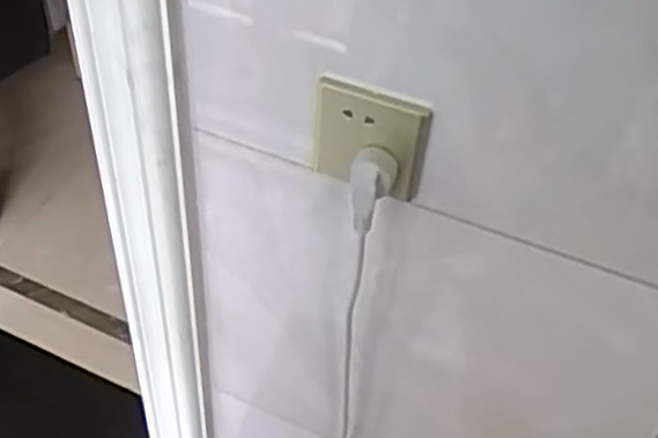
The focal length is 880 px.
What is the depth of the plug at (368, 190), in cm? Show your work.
Endpoints: (389, 152), (355, 232)
Physical size ~ 6.8 cm
Size in the image = sqrt((389 - 355)**2 + (232 - 152)**2) = 87 px
Distance from the camera = focal length * physical size / size in the image = 880 * 6.8 / 87 = 68.8 cm
